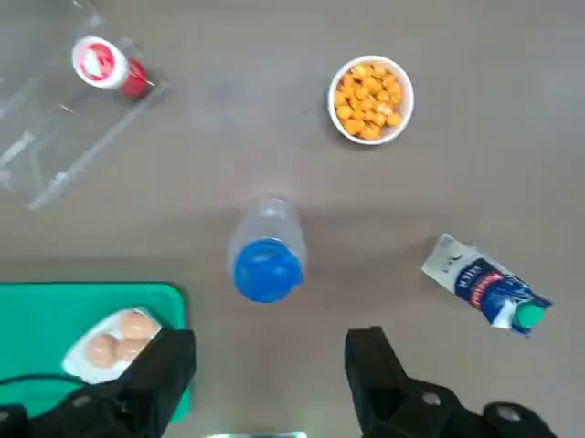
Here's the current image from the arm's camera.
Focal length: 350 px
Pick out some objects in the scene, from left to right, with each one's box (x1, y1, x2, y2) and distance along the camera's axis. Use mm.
1. green tray: [0, 283, 190, 422], 594 mm
2. clear plastic container: [0, 0, 166, 209], 533 mm
3. red and white bottle: [71, 36, 150, 98], 415 mm
4. clear bottle with blue cap: [228, 197, 307, 303], 332 mm
5. yellow corn kernel: [335, 91, 347, 108], 482 mm
6. yellow corn kernel: [336, 105, 354, 120], 485 mm
7. yellow corn kernel: [343, 119, 365, 135], 492 mm
8. yellow corn kernel: [355, 86, 369, 99], 485 mm
9. yellow corn kernel: [359, 124, 381, 140], 500 mm
10. yellow corn kernel: [359, 99, 374, 110], 489 mm
11. yellow corn kernel: [364, 110, 376, 121], 493 mm
12. yellow corn kernel: [372, 113, 387, 127], 496 mm
13. yellow corn kernel: [373, 64, 388, 78], 481 mm
14. yellow corn kernel: [374, 102, 393, 116], 492 mm
15. yellow corn kernel: [376, 90, 389, 102], 489 mm
16. yellow corn kernel: [382, 74, 396, 89], 484 mm
17. yellow corn kernel: [386, 112, 401, 126], 496 mm
18. toothpaste tube: [422, 234, 552, 336], 417 mm

